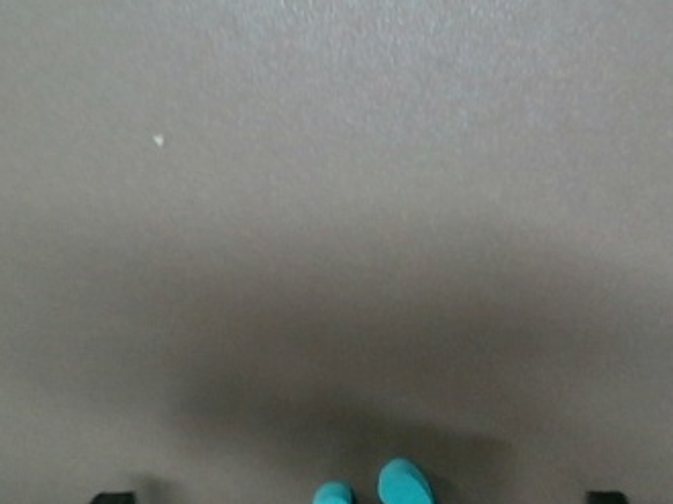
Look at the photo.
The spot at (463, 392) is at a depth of 157 mm.
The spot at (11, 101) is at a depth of 156 mm.
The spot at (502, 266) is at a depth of 153 mm.
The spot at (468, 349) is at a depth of 156 mm.
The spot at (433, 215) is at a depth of 153 mm.
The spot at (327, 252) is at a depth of 155 mm.
